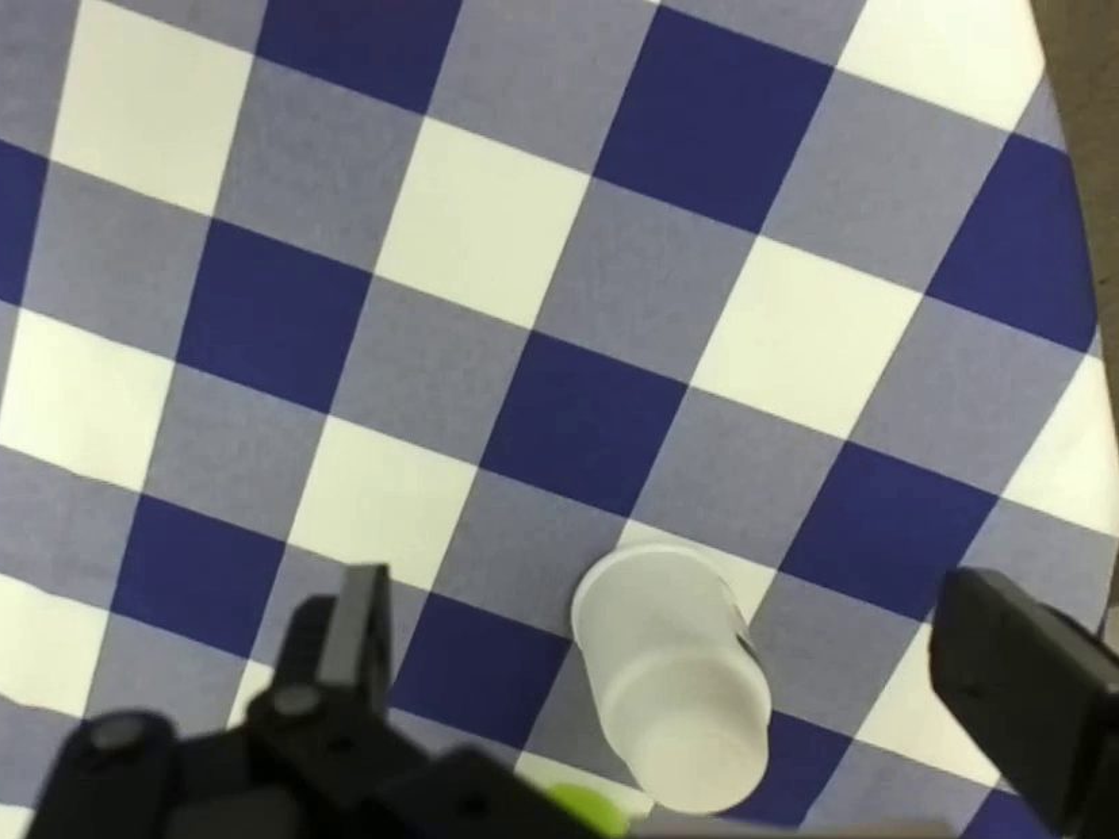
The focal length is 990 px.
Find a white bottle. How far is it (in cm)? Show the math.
Position in the image: (673, 677)
Edges: (594, 705), (753, 651)
Apparent span = √((753 - 594)² + (705 - 651)²) = 168 px
Actual span ≈ 3.9 cm
Distance = focal length · actual span / apparent span = 990 · 3.9 / 168 = 23.0 cm
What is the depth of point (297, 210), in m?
0.254
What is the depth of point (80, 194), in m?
0.257
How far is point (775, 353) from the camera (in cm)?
25.6
